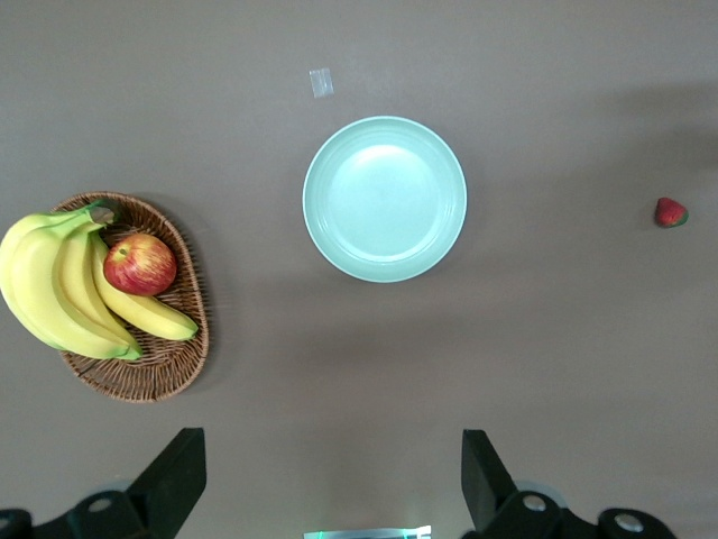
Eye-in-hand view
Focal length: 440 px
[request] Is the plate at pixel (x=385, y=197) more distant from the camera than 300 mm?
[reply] Yes
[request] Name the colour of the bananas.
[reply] Yellow with some green
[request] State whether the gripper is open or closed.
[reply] Open
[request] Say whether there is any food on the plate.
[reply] No, the plate is empty.
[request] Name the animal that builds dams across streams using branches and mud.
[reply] The beaver
